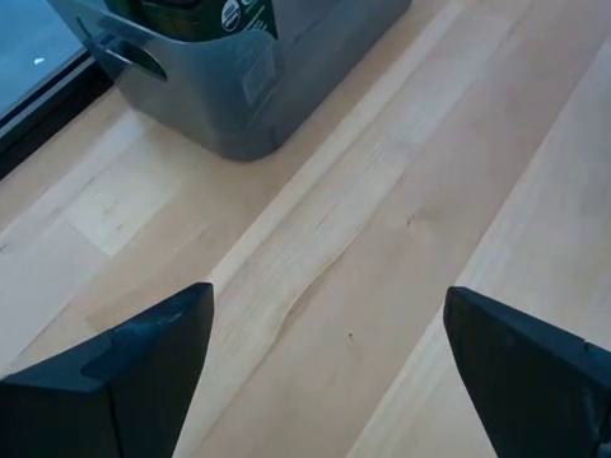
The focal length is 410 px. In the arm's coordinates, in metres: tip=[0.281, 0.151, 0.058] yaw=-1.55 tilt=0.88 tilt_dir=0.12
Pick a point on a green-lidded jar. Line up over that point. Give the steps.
Green-lidded jar: at (187, 19)
Spot straight below the gripper: (332, 364)
Offset right in the image: about -0.050 m
Offset up in the image: about 0.123 m
Image right, in the arm's axes = (cos(yaw), sin(yaw)) = (cos(-1.55), sin(-1.55)) = (0.021, -1.000)
Image up, in the arm's axes = (-sin(yaw), cos(yaw)) = (1.000, 0.021)
Move = offset right * image right + offset up * image up = -0.050 * (0.021, -1.000) + 0.123 * (1.000, 0.021) = (0.122, 0.053) m
New position = tip + move = (0.281, 0.151) + (0.122, 0.053) = (0.403, 0.204) m
Length of the move = sqrt(0.122^2 + 0.053^2) = 0.133 m
Lined up before the move (within 0.02 m)? 0.133 >= 0.02, so no
